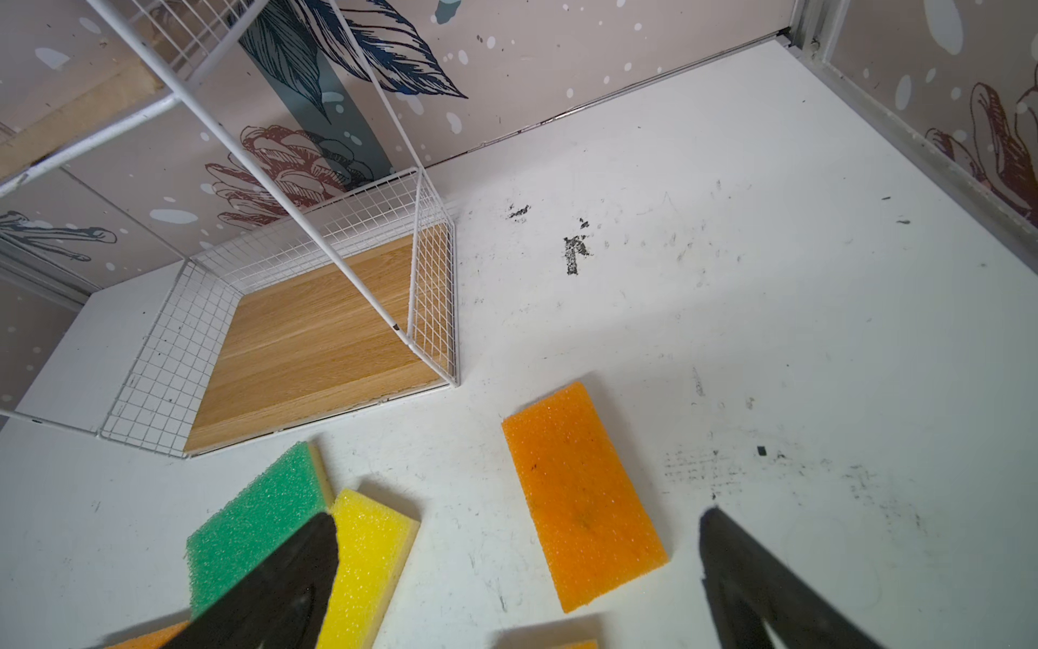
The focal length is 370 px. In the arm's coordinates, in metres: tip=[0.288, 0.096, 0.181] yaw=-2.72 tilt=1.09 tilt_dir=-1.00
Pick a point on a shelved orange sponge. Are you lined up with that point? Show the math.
Shelved orange sponge: at (596, 532)
Spot straight below the gripper: (587, 561)
Gap right in the picture ≈ 0.007 m
Gap up in the picture ≈ 0.013 m
Picture right, in the arm's axes = (cos(yaw), sin(yaw)) = (cos(-2.72), sin(-2.72)) = (-0.912, -0.409)
Picture up, in the arm's axes = (-sin(yaw), cos(yaw)) = (0.409, -0.912)
Move = gap right × picture right + gap up × picture up = 0.007 × (-0.912, -0.409) + 0.013 × (0.409, -0.912) = (-0.001, -0.015) m
New position = tip + move = (0.288, 0.096) + (-0.001, -0.015) = (0.287, 0.081) m
Length of the move = √((-0.001)² + (-0.015)²) = 0.015 m
Lined up (within 0.02 m)? 0.015 < 0.02, so yes
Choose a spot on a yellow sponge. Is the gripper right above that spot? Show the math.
Yellow sponge: at (376, 532)
Spot straight below the gripper: (587, 561)
Gap right in the picture ≈ -0.147 m
Gap up in the picture ≈ 0.019 m
Picture right, in the arm's axes = (cos(yaw), sin(yaw)) = (cos(-2.72), sin(-2.72)) = (-0.912, -0.409)
Picture up, in the arm's axes = (-sin(yaw), cos(yaw)) = (0.409, -0.912)
Move = gap right × picture right + gap up × picture up = -0.147 × (-0.912, -0.409) + 0.019 × (0.409, -0.912) = (0.142, 0.043) m
New position = tip + move = (0.288, 0.096) + (0.142, 0.043) = (0.430, 0.139) m
Length of the move = √(0.142² + 0.043²) = 0.148 m
Lined up (within 0.02 m)? 0.148 ≥ 0.02, so no
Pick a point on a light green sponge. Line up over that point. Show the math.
Light green sponge: at (246, 530)
Spot straight below the gripper: (587, 561)
Gap right in the picture ≈ -0.270 m
Gap up in the picture ≈ 0.024 m
Picture right, in the arm's axes = (cos(yaw), sin(yaw)) = (cos(-2.72), sin(-2.72)) = (-0.912, -0.409)
Picture up, in the arm's axes = (-sin(yaw), cos(yaw)) = (0.409, -0.912)
Move = gap right × picture right + gap up × picture up = -0.270 × (-0.912, -0.409) + 0.024 × (0.409, -0.912) = (0.256, 0.089) m
New position = tip + move = (0.288, 0.096) + (0.256, 0.089) = (0.544, 0.185) m
Length of the move = √(0.256² + 0.089²) = 0.271 m
Lined up already (within 0.02 m)? 0.271 ≥ 0.02, so no
